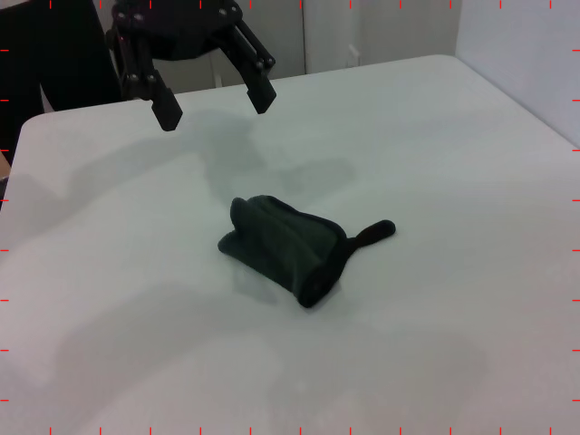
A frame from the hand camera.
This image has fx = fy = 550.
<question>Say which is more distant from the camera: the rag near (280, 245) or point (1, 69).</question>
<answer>Point (1, 69).</answer>
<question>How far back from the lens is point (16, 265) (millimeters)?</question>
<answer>Maybe 476 mm.</answer>
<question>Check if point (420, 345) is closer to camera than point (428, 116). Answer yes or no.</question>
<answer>Yes.</answer>
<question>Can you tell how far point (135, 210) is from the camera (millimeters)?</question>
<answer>Around 530 mm.</answer>
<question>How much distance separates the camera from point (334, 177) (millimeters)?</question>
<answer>The camera is 561 mm from point (334, 177).</answer>
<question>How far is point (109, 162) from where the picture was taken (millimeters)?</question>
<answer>Depth: 599 mm.</answer>
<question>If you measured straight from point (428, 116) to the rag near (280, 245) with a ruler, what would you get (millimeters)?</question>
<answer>298 mm or so.</answer>
